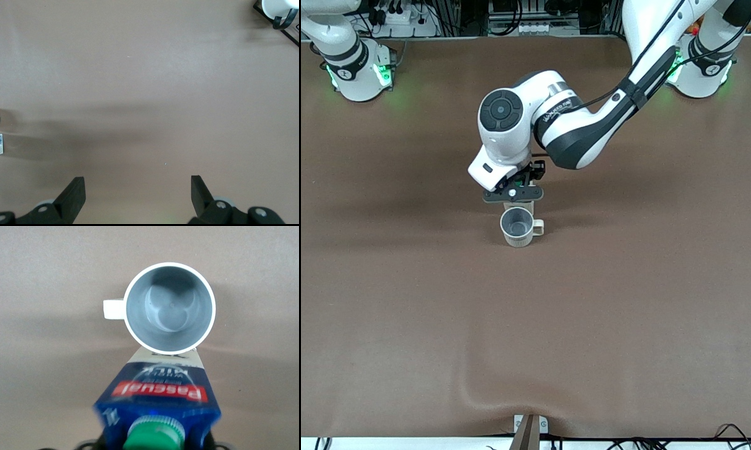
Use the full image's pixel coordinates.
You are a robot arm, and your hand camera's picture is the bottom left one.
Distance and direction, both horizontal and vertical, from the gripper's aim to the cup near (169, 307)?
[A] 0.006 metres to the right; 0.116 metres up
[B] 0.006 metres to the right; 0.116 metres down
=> A
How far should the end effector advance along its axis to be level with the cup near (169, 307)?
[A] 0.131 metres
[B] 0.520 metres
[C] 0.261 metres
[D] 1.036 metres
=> A
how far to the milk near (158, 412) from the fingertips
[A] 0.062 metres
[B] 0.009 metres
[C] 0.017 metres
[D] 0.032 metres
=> A
